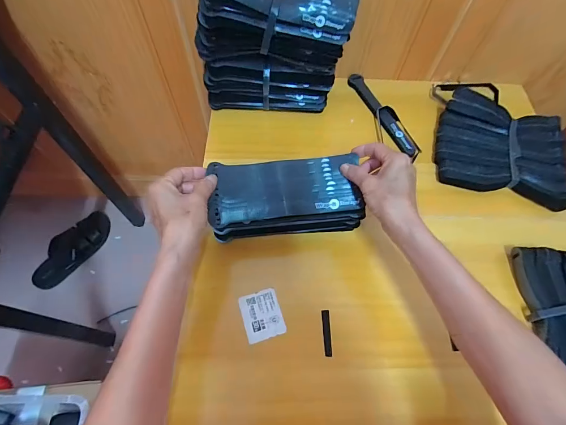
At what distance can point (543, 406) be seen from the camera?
24.7 centimetres

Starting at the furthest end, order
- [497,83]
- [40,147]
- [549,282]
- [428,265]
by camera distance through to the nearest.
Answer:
[40,147]
[497,83]
[549,282]
[428,265]

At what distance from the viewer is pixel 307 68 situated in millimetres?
491

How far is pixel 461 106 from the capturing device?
1.775 feet

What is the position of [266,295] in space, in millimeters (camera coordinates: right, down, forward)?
(-22, 109, 413)

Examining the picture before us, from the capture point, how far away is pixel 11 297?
82.5 cm

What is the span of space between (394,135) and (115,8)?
49.7 centimetres

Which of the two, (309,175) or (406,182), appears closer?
(406,182)

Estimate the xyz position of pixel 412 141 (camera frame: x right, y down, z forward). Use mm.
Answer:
(220, -119, 531)

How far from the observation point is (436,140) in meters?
0.537

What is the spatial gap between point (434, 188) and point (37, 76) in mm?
768

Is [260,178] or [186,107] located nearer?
[260,178]

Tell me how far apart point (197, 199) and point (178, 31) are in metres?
0.367

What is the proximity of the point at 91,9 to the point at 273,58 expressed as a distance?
0.309m

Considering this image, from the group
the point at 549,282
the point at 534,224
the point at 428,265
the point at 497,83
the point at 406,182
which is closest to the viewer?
the point at 428,265

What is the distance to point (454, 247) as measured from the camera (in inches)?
20.67

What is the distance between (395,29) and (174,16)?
1.200ft

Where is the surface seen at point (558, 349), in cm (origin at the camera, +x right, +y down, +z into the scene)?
(33.6, 16.7, 38.2)

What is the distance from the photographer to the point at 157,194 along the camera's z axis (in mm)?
330

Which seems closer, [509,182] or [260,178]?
[260,178]

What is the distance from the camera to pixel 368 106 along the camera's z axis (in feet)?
1.856

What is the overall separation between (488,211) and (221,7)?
0.496 meters

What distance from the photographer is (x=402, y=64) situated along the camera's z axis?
0.586m
